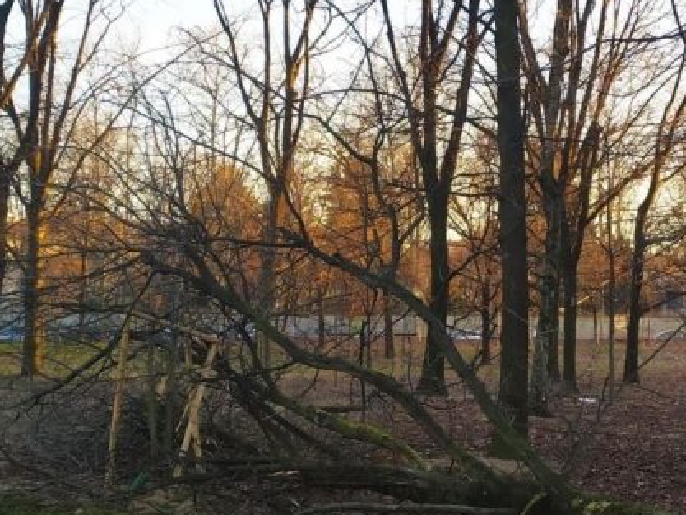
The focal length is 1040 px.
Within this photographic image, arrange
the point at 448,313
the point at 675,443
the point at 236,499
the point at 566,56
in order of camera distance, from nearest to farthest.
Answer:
the point at 236,499 < the point at 675,443 < the point at 566,56 < the point at 448,313

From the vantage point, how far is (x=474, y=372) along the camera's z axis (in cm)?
912

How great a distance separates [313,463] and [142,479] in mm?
1662

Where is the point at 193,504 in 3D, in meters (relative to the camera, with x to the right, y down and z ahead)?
(-1.34, 2.24, 9.54)

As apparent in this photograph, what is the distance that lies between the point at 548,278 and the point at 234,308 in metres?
8.61

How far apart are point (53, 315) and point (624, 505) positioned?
6424 mm

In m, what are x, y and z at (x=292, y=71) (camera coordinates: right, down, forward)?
(-1.15, -4.33, 24.78)

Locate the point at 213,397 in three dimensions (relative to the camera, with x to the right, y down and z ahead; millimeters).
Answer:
(-1281, 1398, 10536)

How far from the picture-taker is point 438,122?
13.9 m

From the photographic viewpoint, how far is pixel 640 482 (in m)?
10.5

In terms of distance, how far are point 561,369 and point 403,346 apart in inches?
586

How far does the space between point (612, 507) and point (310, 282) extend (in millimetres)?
5501

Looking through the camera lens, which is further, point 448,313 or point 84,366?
point 448,313

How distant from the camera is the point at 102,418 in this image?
35.7 feet

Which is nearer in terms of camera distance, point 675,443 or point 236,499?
point 236,499

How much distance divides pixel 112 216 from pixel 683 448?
7.92 m

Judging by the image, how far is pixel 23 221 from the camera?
15454 millimetres

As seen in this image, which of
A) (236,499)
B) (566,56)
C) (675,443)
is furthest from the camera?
(566,56)

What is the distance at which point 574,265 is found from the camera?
73.1 ft

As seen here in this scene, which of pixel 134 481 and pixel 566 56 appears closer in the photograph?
pixel 134 481

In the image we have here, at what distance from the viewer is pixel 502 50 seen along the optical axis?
11.8 meters

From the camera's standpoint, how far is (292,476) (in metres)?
9.31

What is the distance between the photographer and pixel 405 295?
8.64 metres
